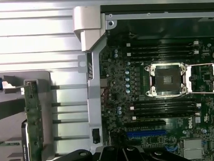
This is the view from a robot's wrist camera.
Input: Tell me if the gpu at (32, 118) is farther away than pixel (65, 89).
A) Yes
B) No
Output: B
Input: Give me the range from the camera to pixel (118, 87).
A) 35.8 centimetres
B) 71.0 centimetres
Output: A
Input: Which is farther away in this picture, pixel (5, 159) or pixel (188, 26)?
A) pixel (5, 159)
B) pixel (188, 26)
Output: A
